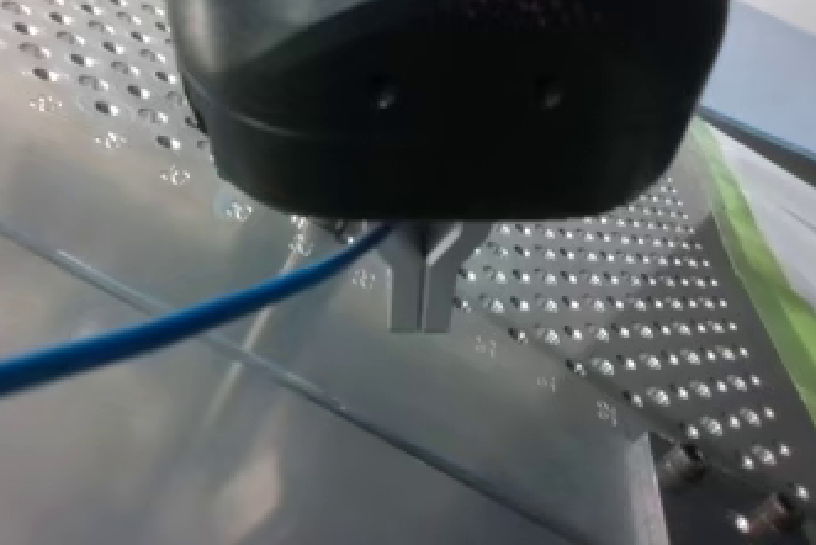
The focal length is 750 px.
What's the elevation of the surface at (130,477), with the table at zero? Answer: Its height is 0.0 centimetres.
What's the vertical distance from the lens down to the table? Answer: It's 10.5 centimetres up.
